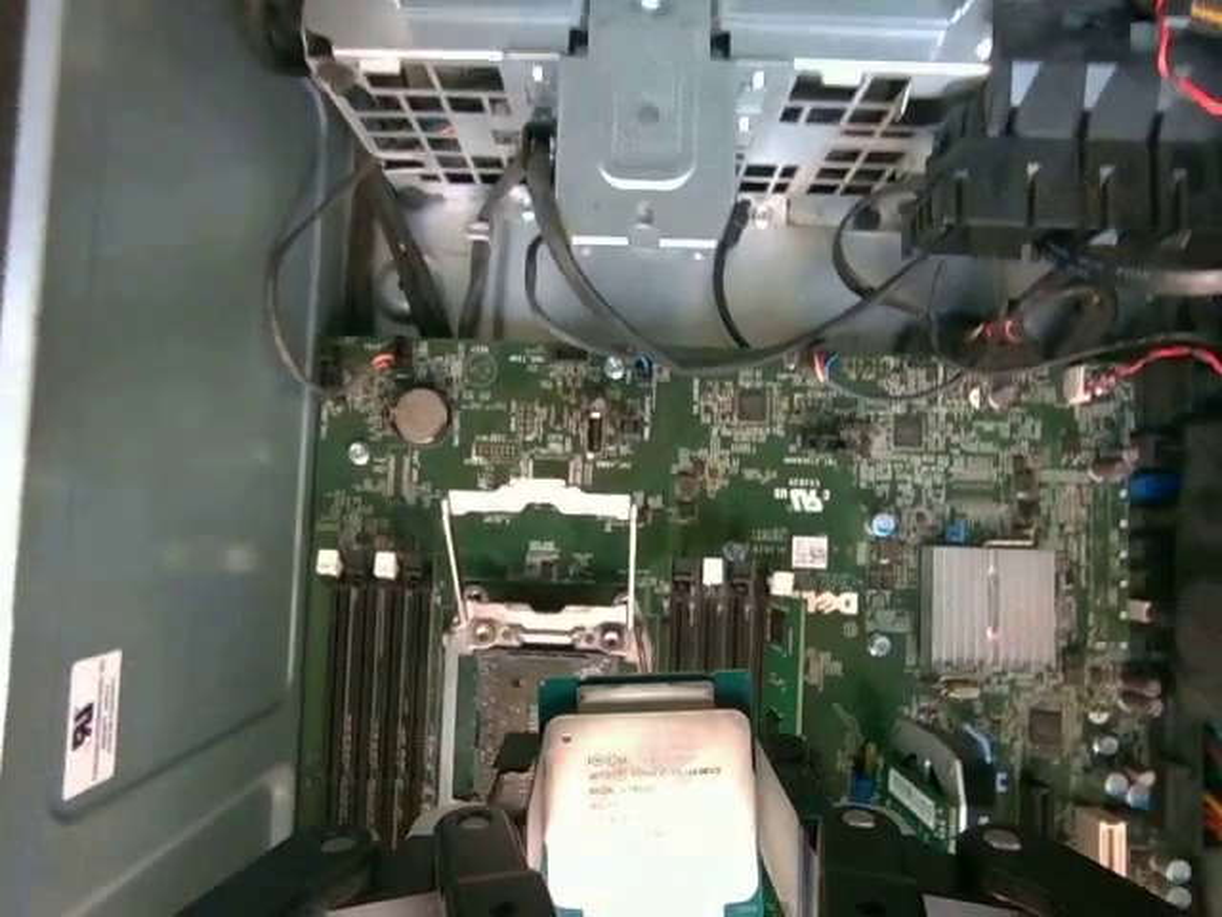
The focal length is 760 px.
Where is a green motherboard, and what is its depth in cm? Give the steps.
Location: (905, 564)
Opposite edges: (310, 590), (1125, 608)
Apparent size = sqrt((1125 - 310)^2 + (608 - 590)^2) = 815 px
True size ≈ 30.0 cm
Depth = focal length * true size / apparent size = 760 * 30.0 / 815 = 28.0 cm
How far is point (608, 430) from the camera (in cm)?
28.1
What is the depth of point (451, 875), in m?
0.094
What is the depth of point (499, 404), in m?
0.285
